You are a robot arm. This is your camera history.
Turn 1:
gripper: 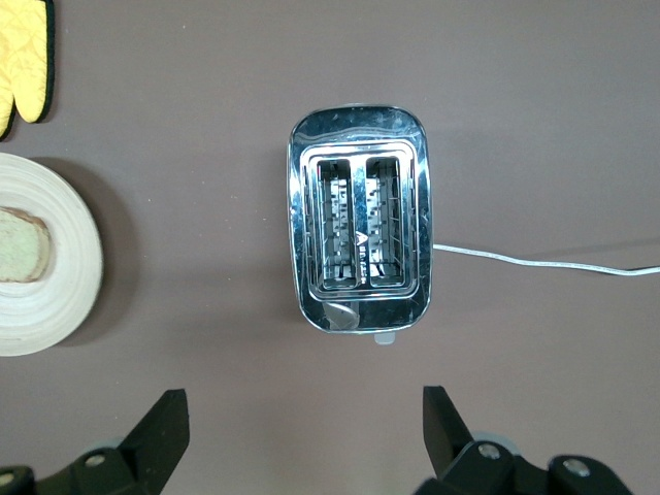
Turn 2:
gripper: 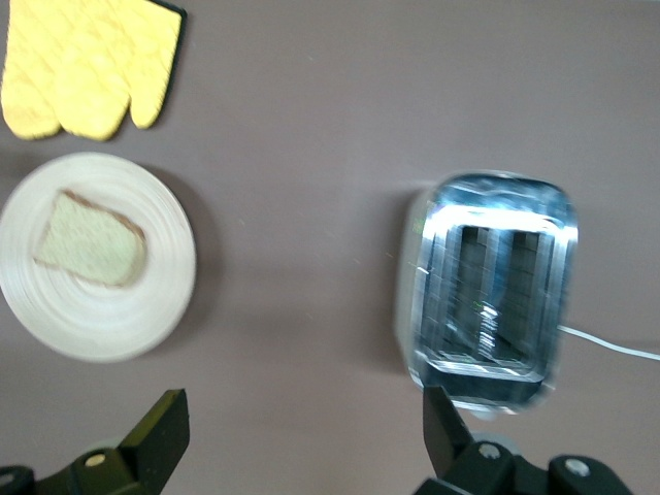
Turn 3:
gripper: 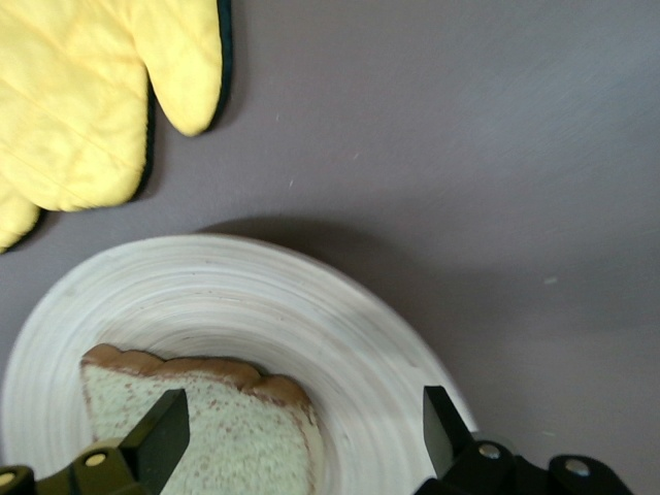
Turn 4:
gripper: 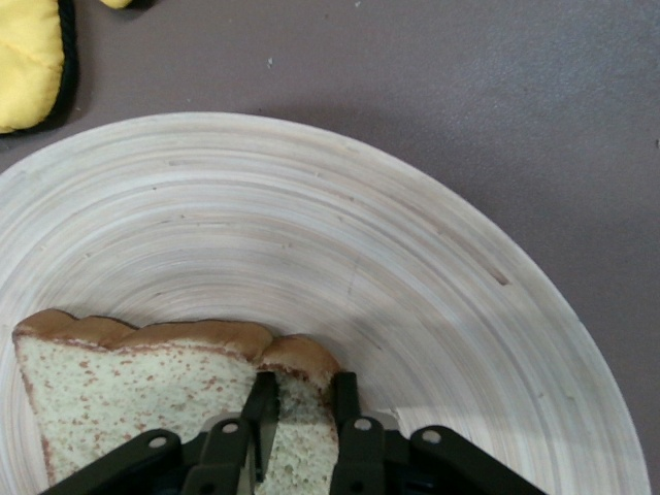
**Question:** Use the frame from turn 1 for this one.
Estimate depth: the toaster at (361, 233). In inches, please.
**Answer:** approximately 17 inches

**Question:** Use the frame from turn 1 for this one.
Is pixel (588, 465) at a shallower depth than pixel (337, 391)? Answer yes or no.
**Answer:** yes

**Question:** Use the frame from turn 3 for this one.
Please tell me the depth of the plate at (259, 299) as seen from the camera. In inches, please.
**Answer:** approximately 8 inches

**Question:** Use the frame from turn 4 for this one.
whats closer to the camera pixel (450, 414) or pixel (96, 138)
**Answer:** pixel (96, 138)

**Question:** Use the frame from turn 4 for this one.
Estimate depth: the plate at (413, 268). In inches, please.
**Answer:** approximately 5 inches

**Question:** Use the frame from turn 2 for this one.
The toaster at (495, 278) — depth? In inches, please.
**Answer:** approximately 16 inches

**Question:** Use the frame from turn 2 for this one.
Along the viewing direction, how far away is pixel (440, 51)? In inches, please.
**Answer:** approximately 22 inches

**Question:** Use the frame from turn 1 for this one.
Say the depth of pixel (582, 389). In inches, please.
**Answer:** approximately 25 inches

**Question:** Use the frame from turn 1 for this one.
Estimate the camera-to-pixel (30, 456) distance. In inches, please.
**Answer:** approximately 27 inches

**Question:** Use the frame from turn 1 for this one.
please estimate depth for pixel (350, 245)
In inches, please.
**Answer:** approximately 18 inches

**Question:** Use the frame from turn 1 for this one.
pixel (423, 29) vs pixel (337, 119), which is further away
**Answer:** pixel (423, 29)

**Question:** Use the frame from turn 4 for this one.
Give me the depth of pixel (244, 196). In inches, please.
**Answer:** approximately 6 inches

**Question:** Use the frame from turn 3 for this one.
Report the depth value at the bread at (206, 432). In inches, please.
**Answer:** approximately 9 inches

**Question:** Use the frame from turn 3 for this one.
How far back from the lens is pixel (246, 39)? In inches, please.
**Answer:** approximately 8 inches

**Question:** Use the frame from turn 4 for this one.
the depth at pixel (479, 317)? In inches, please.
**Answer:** approximately 5 inches

